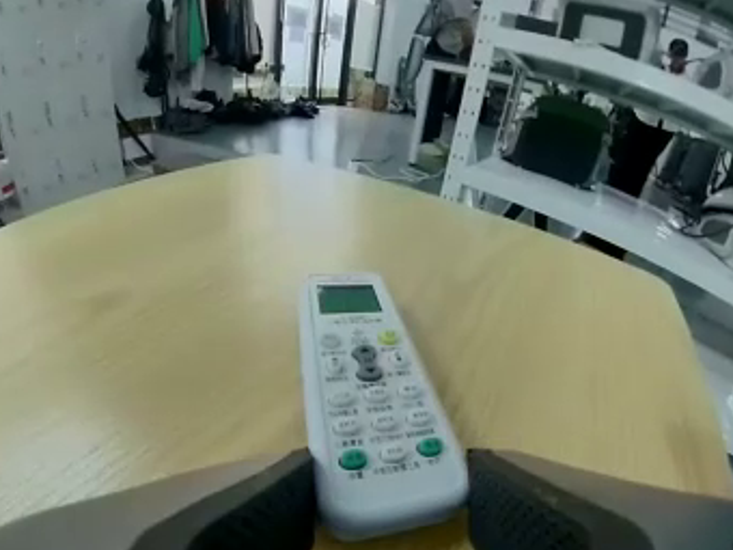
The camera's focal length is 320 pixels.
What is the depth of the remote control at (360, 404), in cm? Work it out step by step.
Real span ≈ 4.3 cm
Edge pixels: (306, 412), (437, 395)
Span in pixels = sqrt((437 - 306)^2 + (412 - 395)^2) = 132 px
Distance = focal length * real span / span in pixels = 320 * 4.3 / 132 = 10.4 cm
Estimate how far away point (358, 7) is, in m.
4.248
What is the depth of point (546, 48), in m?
0.583
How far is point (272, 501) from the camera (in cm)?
6.9
